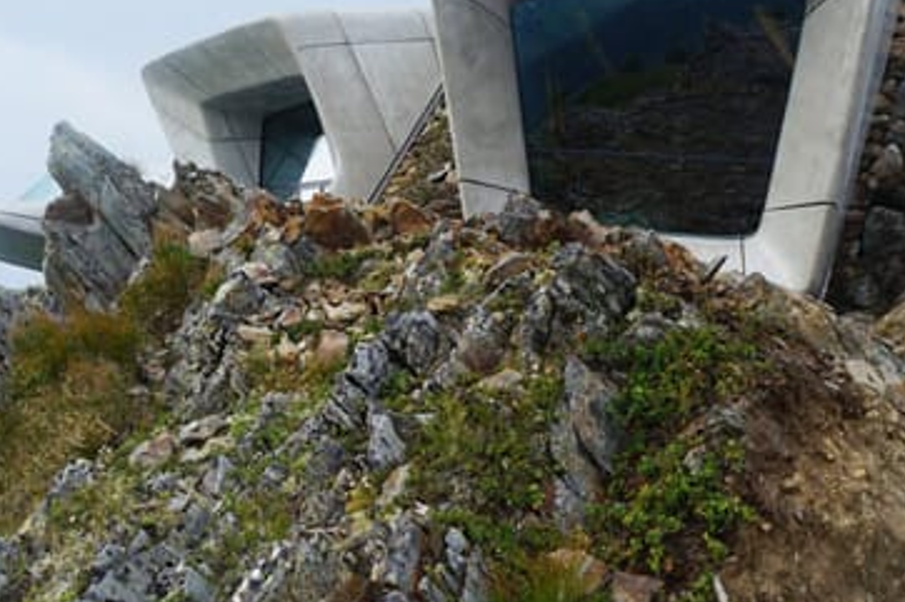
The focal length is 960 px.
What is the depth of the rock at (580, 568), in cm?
522.7
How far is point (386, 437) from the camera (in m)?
6.344
